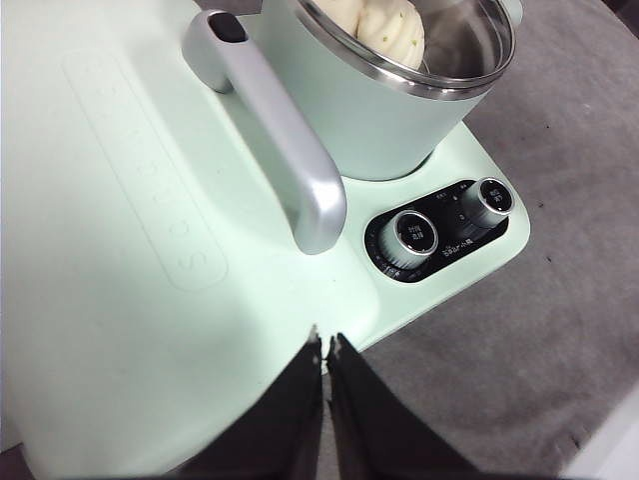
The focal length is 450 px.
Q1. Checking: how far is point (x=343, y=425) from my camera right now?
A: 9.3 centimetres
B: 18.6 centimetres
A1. A

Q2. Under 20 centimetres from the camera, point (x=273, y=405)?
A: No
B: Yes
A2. B

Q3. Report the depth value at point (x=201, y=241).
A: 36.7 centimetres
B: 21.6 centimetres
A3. B

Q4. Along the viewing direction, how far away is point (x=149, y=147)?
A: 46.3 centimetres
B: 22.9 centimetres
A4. B

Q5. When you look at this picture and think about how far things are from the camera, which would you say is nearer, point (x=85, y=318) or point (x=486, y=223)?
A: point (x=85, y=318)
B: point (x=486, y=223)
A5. A

